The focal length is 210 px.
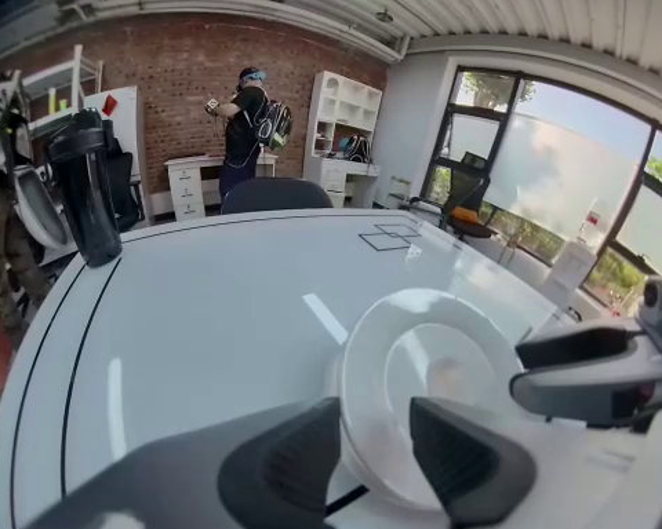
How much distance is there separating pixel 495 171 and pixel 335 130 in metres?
2.289

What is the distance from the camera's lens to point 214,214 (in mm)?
2598

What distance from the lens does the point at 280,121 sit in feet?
5.721

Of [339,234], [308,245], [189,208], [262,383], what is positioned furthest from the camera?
[189,208]

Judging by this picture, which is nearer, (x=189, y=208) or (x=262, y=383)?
(x=262, y=383)

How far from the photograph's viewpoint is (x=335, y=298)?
23.3cm

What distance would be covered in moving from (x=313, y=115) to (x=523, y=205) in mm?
2960

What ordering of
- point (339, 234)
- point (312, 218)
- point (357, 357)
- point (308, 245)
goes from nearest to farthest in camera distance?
1. point (357, 357)
2. point (308, 245)
3. point (339, 234)
4. point (312, 218)

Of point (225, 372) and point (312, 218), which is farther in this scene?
point (312, 218)

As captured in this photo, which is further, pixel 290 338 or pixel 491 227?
pixel 491 227

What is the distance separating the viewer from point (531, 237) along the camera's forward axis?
1851mm

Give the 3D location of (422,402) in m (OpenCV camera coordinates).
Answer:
(0.039, 0.062, 0.074)

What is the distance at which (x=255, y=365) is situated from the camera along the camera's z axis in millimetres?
154

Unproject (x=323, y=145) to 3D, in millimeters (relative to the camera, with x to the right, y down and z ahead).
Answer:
(-158, -1758, 2959)

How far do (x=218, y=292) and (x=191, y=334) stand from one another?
0.059 meters

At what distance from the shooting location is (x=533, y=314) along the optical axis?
235 mm

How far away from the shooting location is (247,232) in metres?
0.357

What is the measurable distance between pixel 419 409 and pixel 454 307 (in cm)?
7.8

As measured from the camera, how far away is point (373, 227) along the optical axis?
43.6 centimetres

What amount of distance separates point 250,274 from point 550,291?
256.6 cm

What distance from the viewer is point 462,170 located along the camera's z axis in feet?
6.602

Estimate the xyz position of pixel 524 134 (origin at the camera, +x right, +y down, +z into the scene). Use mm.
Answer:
(2214, -1726, 1687)
